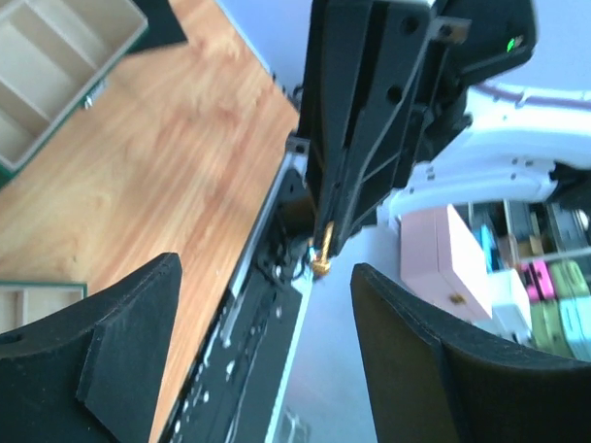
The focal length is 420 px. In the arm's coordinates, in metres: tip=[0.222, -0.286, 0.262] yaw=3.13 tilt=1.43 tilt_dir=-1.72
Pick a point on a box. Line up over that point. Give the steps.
Box: pixel (26, 49)
Where the gripper would land: (13, 349)
Error right in the image ~ -0.068 m, after correcting for the viewing angle (in raw pixels, the point is right of the landing spot)
Error up in the image ~ 0.250 m
Image right, in the arm's axes = (cos(yaw), sin(yaw)) = (cos(3.13), sin(3.13)) = (-1.000, 0.012)
Image up, in the arm's axes = (-sin(yaw), cos(yaw)) = (-0.012, -1.000)
Move = error right * image right + error up * image up = -0.068 * (-1.000, 0.012) + 0.250 * (-0.012, -1.000) = (0.065, -0.251) m
New position = tip + move = (0.222, -0.286) + (0.065, -0.251) = (0.287, -0.537) m
Distance to move = sqrt(0.065**2 + (-0.251)**2) = 0.259 m
Lined up to begin with (within 0.02 m)? 0.259 >= 0.02, so no
